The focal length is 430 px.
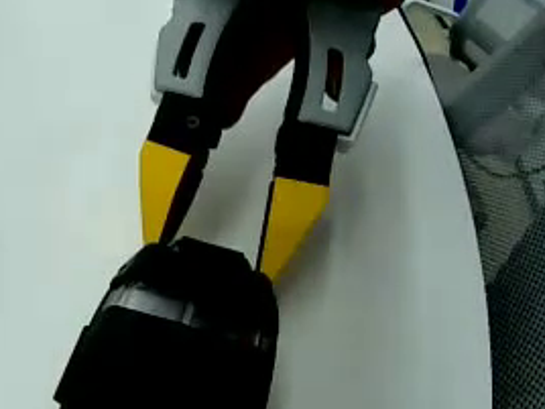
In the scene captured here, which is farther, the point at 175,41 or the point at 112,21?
the point at 112,21

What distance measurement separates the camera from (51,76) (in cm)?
26.7

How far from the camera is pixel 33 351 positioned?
0.480 feet

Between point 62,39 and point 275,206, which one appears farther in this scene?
point 62,39

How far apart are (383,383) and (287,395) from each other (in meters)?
0.049

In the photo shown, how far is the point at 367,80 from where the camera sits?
0.172 m

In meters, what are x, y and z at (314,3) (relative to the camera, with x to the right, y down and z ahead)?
(0.022, -0.086, 0.172)

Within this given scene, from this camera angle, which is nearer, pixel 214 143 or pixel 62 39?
pixel 214 143

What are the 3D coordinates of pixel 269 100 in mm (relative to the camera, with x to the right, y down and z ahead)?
(0, -73, 301)

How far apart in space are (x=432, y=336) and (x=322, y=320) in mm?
64

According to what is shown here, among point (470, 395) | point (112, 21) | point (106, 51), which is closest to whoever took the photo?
point (470, 395)

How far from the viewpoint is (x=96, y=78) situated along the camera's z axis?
27.5 cm

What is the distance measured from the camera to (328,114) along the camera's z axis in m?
0.171

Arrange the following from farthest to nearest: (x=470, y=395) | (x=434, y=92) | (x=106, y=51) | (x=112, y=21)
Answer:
(x=434, y=92), (x=112, y=21), (x=106, y=51), (x=470, y=395)

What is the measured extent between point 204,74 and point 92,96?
0.421 ft

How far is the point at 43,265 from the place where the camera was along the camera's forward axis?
6.81 inches

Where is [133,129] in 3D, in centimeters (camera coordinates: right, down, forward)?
(-8.1, -4.6, 24.6)

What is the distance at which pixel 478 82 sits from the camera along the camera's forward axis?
0.346 metres

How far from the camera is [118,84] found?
0.902ft

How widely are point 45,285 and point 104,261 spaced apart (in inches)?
1.16

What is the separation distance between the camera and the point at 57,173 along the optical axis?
0.688 feet

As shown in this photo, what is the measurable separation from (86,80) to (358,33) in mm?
192

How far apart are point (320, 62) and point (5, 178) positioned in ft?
0.557
